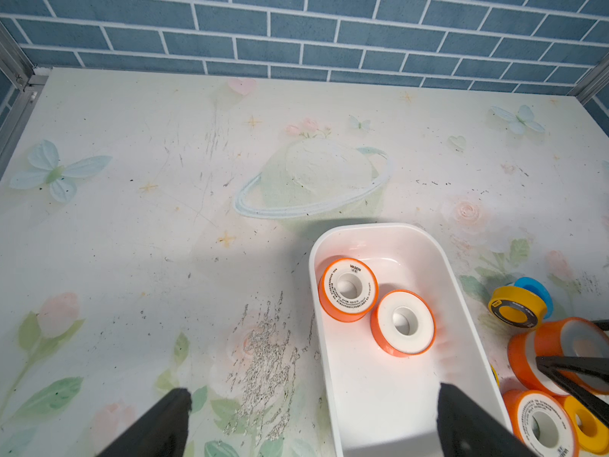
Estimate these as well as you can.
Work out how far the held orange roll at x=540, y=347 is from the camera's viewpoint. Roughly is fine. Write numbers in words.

two hundred seventy-three millimetres

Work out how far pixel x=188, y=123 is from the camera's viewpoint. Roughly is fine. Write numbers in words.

four hundred fifty millimetres

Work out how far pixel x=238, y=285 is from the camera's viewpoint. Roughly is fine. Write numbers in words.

three hundred twenty-four millimetres

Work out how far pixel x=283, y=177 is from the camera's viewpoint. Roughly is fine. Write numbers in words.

four hundred fourteen millimetres

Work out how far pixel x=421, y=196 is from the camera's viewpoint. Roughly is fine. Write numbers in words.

four hundred twenty-six millimetres

